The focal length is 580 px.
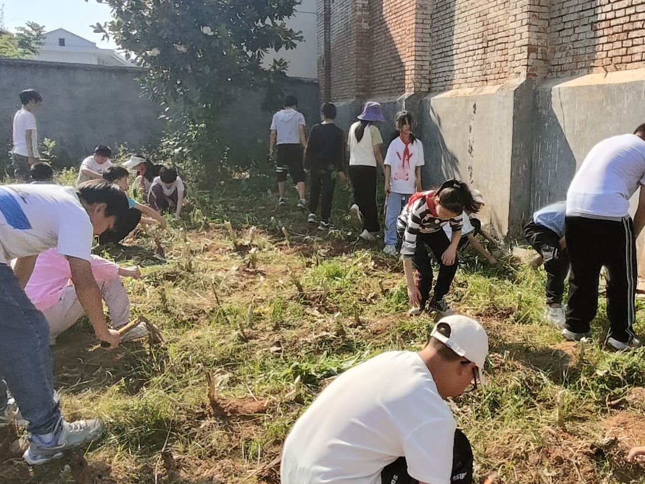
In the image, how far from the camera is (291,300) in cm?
528

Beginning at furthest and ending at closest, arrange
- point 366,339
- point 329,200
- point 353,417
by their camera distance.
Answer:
point 329,200
point 366,339
point 353,417

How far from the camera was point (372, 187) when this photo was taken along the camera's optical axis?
7401 millimetres

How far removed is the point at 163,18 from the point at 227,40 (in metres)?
1.13

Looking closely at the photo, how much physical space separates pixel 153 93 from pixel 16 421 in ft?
31.2

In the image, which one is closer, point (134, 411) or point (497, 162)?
point (134, 411)

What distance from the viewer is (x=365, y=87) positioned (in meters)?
12.3

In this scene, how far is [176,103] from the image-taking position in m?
12.3

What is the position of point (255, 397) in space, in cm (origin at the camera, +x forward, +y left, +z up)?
(369, 37, -94)

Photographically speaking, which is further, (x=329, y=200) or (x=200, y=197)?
(x=200, y=197)

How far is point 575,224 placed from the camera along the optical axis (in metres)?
3.92

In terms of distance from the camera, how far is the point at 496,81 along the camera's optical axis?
23.9 ft

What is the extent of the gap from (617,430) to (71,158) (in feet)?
44.0

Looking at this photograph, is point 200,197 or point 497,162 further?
point 200,197

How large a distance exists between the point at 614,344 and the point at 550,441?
1315mm

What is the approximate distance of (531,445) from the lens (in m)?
2.92

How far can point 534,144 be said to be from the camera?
6.54 meters

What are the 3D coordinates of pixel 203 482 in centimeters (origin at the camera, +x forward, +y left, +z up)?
(299, 54, -115)

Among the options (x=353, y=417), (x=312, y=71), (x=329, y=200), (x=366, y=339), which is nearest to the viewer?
(x=353, y=417)

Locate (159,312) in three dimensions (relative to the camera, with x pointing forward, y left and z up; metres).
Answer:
(5.17, 1.30, -0.58)

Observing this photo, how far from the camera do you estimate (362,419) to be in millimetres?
1901

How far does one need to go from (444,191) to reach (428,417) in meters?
2.71

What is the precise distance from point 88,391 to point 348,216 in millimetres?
5616
